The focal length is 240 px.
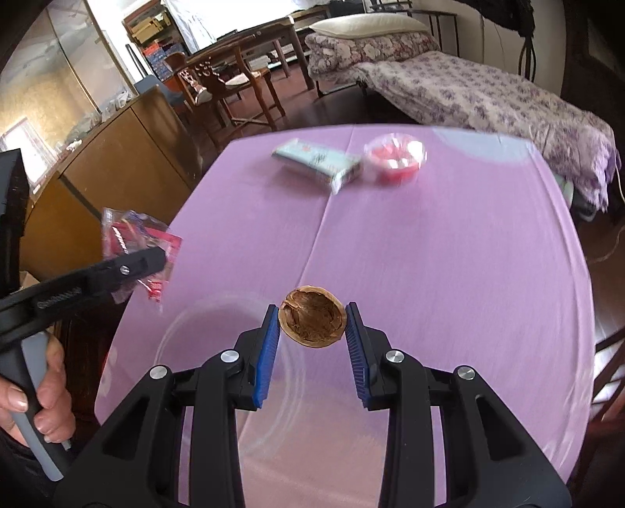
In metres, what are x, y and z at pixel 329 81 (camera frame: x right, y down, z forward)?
(0.091, -1.002, 1.171)

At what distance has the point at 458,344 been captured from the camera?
0.414 ft

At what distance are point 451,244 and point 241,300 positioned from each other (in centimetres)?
17.5

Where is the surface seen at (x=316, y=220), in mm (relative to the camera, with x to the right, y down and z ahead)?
(2, -27, 216)

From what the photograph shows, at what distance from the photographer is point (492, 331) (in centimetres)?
12.2

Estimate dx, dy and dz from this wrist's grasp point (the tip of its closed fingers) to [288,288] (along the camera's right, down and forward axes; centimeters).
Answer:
(-2.1, -0.6, 5.5)

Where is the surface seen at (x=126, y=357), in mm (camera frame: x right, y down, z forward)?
(-211, 120, 188)

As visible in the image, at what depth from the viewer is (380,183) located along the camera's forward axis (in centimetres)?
22.0

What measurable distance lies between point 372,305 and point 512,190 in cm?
18.7

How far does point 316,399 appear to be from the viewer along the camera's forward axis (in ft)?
0.437

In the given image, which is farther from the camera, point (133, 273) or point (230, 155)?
point (230, 155)

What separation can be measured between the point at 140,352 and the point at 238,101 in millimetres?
2722

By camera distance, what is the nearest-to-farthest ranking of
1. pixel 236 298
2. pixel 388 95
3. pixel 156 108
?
1. pixel 236 298
2. pixel 388 95
3. pixel 156 108

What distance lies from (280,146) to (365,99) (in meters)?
1.487

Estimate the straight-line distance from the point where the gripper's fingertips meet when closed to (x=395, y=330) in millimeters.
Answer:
57

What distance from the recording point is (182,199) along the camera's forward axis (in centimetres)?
96.7

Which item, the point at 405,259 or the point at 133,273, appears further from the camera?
the point at 405,259

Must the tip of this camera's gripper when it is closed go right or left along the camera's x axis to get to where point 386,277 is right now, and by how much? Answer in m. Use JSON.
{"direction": "right", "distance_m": 0.051}

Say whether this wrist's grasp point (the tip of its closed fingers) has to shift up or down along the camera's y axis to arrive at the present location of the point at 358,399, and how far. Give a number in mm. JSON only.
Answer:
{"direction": "down", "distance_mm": 56}

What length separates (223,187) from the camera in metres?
0.296

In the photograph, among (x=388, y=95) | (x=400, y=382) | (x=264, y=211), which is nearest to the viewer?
(x=400, y=382)

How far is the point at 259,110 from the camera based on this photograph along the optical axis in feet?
5.751

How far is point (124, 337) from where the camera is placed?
204mm

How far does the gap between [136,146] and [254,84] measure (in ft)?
2.264

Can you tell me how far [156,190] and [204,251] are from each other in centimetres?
73.9

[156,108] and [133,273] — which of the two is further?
[156,108]

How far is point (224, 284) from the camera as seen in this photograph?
0.205 metres
